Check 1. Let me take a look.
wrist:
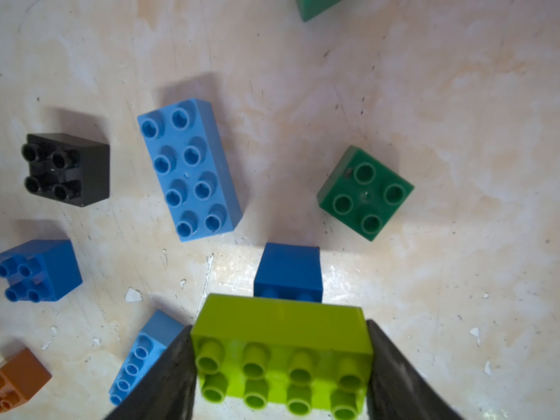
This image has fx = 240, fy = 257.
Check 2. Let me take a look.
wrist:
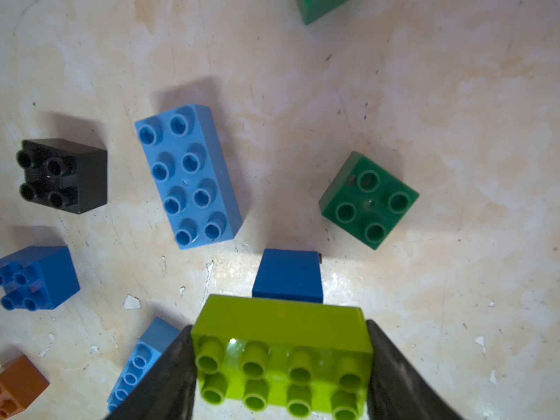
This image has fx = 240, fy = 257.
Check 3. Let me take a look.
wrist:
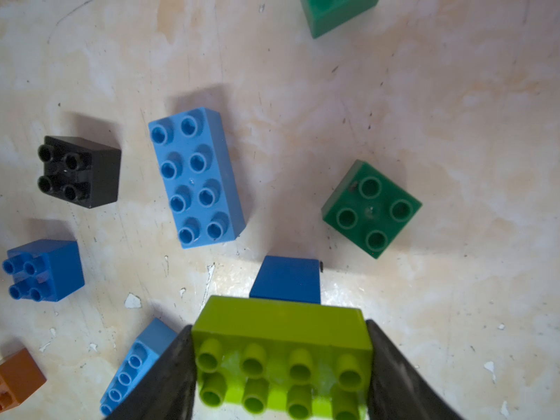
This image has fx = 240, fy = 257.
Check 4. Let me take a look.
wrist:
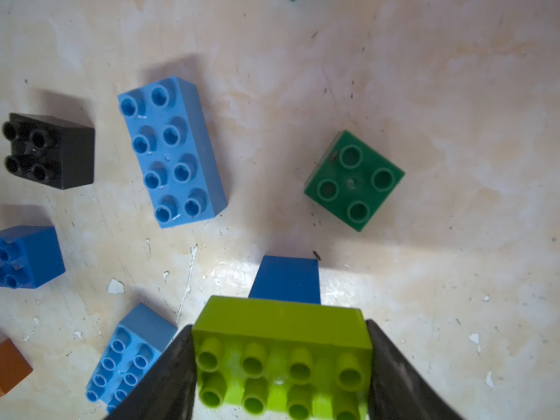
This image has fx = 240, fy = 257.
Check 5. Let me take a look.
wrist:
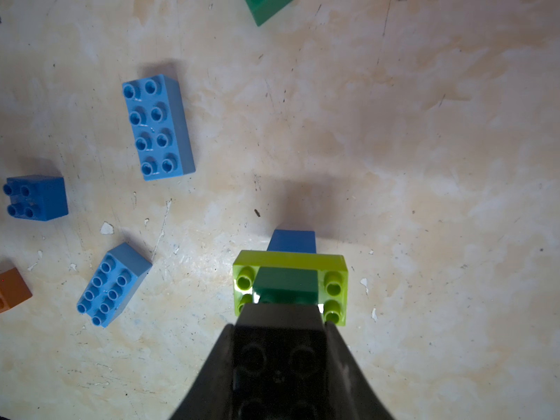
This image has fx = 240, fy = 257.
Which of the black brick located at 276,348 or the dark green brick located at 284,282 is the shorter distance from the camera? black brick
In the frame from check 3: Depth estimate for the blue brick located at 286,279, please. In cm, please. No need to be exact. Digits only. 12
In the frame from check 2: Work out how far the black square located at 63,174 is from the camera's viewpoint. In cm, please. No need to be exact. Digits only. 12
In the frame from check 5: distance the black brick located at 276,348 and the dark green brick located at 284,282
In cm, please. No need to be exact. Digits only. 4
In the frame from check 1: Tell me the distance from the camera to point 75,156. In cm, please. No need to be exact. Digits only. 12
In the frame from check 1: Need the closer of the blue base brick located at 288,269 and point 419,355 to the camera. blue base brick located at 288,269
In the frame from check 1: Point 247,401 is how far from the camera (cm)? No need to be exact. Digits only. 9
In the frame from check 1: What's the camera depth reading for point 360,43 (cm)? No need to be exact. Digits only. 11
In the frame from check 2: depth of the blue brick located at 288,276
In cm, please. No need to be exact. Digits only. 12
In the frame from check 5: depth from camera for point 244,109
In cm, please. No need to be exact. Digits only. 17
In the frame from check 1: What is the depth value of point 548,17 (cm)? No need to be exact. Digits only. 10
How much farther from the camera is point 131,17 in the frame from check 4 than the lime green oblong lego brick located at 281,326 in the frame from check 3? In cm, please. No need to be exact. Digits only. 3
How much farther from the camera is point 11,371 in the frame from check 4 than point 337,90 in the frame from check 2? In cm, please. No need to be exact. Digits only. 7
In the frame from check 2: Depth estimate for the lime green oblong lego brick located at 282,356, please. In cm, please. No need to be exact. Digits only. 8
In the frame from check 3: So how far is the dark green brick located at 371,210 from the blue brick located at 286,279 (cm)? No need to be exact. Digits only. 5
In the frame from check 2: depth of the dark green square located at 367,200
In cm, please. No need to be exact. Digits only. 11
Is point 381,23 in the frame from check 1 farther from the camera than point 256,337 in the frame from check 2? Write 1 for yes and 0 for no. 1
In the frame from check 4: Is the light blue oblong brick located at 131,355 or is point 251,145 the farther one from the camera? light blue oblong brick located at 131,355
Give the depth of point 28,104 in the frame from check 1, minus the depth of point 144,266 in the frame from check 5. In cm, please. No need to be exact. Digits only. -7
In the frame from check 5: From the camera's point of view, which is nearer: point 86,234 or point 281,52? point 281,52
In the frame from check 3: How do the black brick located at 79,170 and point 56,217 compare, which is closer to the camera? black brick located at 79,170
